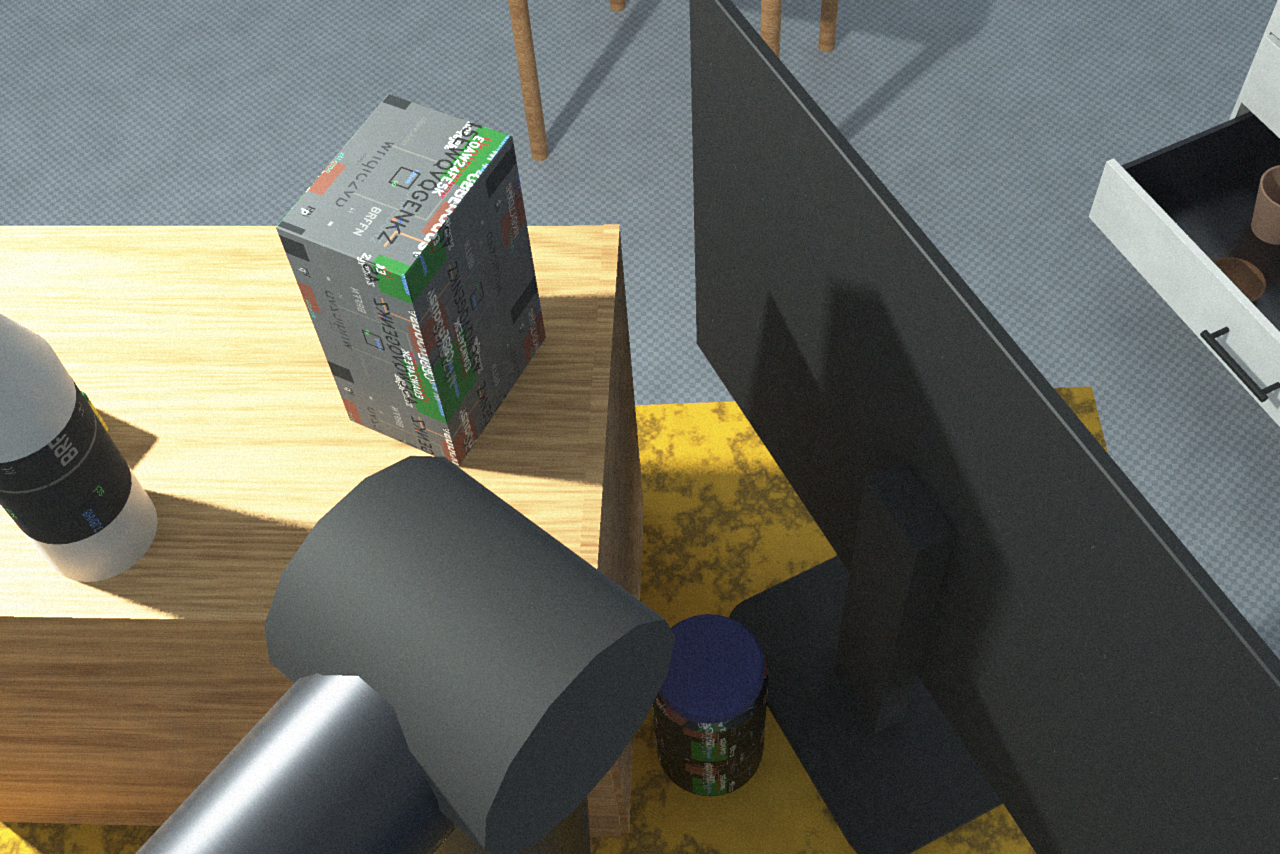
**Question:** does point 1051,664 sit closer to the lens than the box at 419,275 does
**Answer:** No

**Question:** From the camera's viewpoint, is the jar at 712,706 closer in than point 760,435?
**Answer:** Yes

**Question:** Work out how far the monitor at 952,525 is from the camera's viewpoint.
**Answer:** Its depth is about 0.795 m.

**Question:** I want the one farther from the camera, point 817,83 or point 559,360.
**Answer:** It's point 817,83.

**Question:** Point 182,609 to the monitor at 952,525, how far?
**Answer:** Straight line: 0.417 m.

